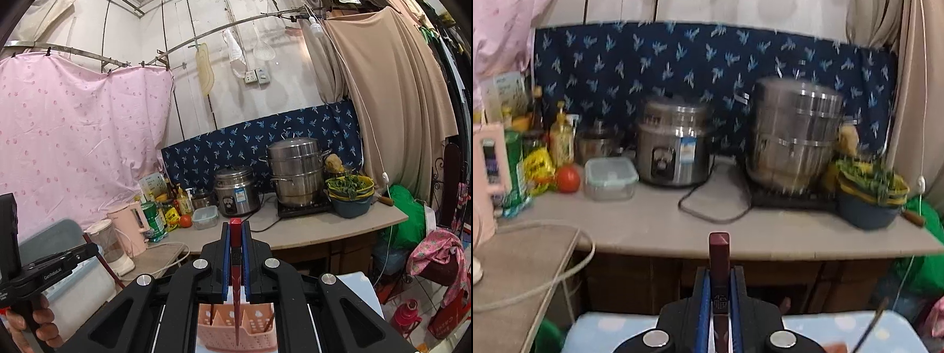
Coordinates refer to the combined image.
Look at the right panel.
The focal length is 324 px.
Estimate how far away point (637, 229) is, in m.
0.77
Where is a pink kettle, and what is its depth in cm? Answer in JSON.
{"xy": [480, 177], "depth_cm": 54.3}
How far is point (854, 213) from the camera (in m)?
0.90
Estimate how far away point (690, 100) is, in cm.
100.4
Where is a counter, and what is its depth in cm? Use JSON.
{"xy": [772, 240], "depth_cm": 79.9}
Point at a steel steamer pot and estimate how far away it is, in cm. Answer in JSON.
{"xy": [795, 140], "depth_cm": 87.4}
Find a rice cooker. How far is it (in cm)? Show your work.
Position in the image: (673, 150)
Edge pixels: (672, 187), (676, 100)
Size in pixels = sqrt((676 - 672)**2 + (187 - 100)**2) = 87 px
Physical size ~ 26.3 cm
Depth = focal length * physical size / size in pixels = 324 * 26.3 / 87 = 97.9 cm
